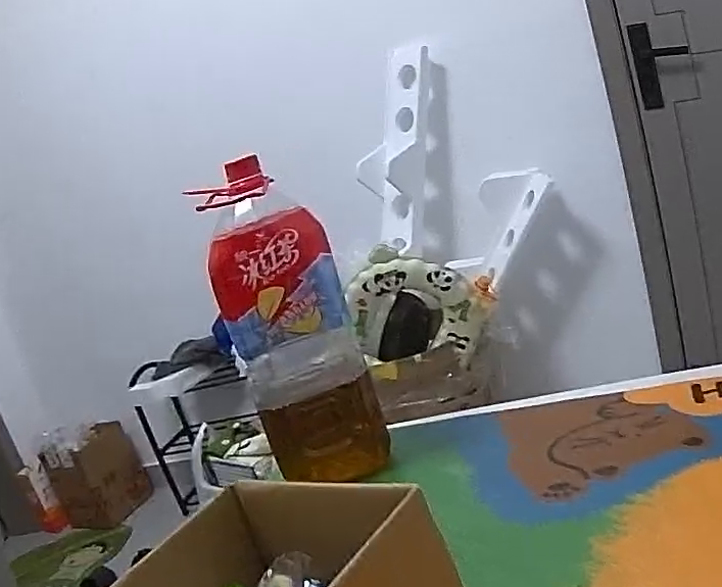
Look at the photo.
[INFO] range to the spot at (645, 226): 1.9 m
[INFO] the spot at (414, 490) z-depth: 0.4 m
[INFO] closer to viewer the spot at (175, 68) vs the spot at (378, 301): the spot at (378, 301)
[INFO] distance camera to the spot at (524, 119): 2.0 m
